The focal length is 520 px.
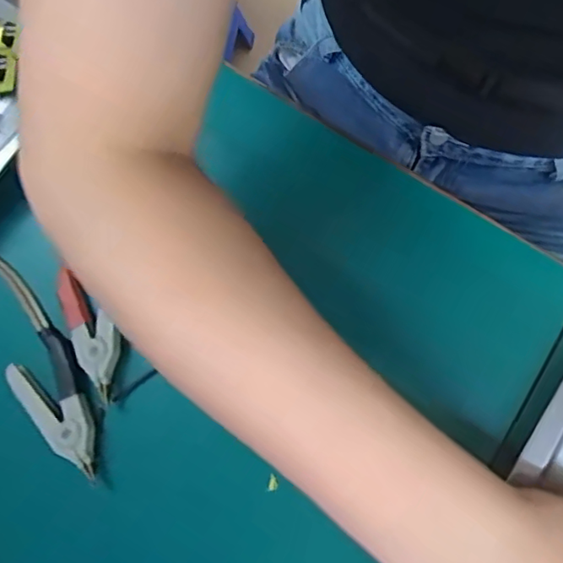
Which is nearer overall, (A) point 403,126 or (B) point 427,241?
(B) point 427,241

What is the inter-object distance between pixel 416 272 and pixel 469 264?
36 millimetres

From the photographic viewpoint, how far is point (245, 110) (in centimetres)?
32.2

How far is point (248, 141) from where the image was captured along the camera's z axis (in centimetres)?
32.6

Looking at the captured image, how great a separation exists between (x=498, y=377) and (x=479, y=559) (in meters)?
0.121

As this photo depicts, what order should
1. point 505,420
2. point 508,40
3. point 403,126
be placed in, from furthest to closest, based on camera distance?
point 403,126
point 508,40
point 505,420

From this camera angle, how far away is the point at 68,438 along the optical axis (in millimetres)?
336

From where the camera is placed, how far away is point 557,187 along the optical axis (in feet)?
1.359

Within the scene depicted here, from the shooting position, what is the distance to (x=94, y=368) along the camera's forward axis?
339 mm

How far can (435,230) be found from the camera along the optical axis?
1.153 feet

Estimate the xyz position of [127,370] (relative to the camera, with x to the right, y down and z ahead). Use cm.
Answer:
(-9.0, 5.2, 34.9)

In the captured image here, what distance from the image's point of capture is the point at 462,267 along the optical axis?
0.341 meters

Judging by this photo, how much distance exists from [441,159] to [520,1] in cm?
13.6

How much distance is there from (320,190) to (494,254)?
4.97 inches

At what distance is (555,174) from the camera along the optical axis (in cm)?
40.9

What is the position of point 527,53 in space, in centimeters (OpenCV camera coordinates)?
(17.7, -16.3, 33.2)

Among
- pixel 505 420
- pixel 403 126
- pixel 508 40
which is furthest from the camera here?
pixel 403 126

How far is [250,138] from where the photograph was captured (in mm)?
326

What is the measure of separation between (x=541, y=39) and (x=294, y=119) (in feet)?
0.603

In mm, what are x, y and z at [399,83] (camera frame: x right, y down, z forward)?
(94, -156, 384)

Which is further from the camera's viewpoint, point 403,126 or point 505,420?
point 403,126

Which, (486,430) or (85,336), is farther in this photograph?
(85,336)

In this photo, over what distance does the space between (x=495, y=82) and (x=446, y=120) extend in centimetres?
4.5
